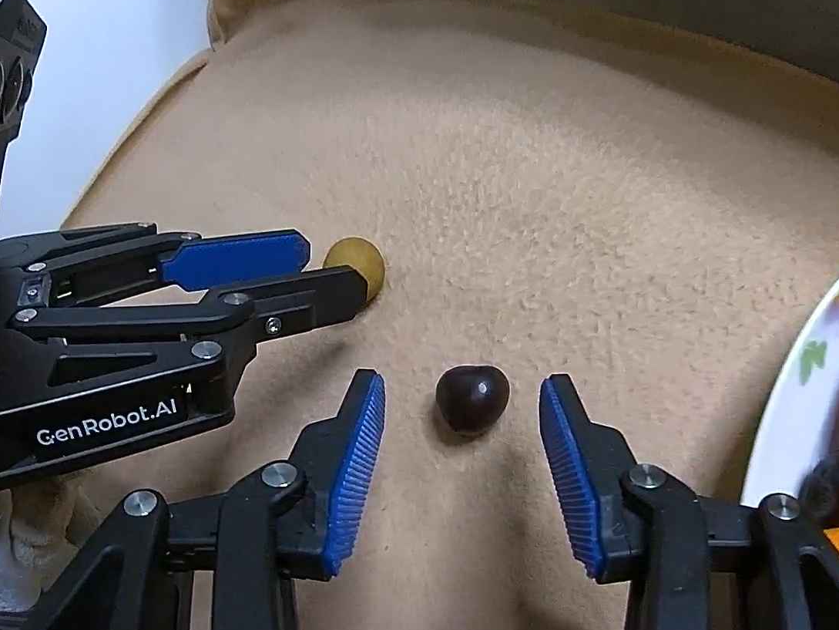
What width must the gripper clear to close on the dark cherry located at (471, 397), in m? About 0.02 m, judging by the image.
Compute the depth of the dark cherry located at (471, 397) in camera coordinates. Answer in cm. It's roughly 14 cm from the lens.
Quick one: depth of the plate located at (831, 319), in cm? Estimated at 11 cm.
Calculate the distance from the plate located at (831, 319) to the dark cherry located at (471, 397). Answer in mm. Looks like 114 mm.
